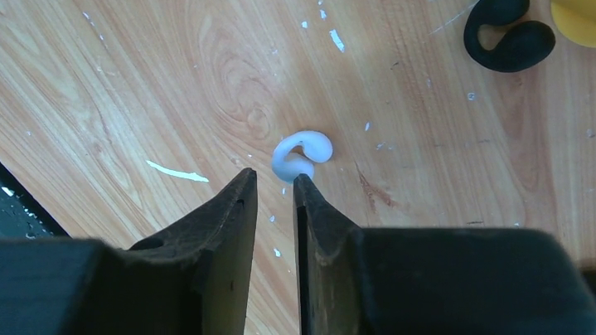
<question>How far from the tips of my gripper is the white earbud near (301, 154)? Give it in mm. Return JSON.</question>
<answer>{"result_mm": 19}</answer>
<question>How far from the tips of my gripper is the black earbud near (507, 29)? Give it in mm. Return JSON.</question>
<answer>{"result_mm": 99}</answer>
